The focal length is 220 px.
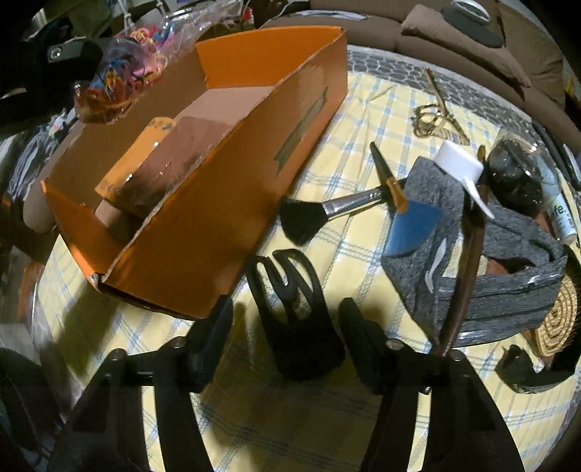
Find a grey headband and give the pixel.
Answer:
(508, 276)

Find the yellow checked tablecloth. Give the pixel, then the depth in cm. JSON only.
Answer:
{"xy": [363, 120], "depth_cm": 20.3}

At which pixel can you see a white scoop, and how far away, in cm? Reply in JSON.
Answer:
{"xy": [458, 160], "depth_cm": 12.8}

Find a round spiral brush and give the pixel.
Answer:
[559, 320]

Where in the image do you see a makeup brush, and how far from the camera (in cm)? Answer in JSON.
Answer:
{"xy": [327, 214], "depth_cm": 14.9}

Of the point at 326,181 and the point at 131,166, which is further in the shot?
the point at 131,166

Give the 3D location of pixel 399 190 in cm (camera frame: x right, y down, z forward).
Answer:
(8.0, -3.6, 13.8)

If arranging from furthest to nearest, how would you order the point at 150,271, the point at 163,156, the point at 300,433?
the point at 163,156 → the point at 300,433 → the point at 150,271

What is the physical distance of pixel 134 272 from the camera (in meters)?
0.06

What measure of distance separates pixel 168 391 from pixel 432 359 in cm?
9.2

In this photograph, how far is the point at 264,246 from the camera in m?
0.15

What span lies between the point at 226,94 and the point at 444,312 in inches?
14.37

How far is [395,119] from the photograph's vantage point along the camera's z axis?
0.20 metres

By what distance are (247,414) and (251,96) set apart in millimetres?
341

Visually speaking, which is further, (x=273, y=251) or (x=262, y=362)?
(x=273, y=251)

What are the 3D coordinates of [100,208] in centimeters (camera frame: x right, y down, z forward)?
(-23.7, -4.3, 21.3)

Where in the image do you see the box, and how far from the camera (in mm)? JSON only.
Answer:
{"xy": [232, 203], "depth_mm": 101}

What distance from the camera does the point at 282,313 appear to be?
0.432 feet

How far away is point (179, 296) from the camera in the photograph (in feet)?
0.30

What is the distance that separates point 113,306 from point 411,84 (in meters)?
0.48

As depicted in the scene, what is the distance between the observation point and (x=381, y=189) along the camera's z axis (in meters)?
0.15

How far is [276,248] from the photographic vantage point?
15.2cm

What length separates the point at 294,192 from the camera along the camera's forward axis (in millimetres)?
171
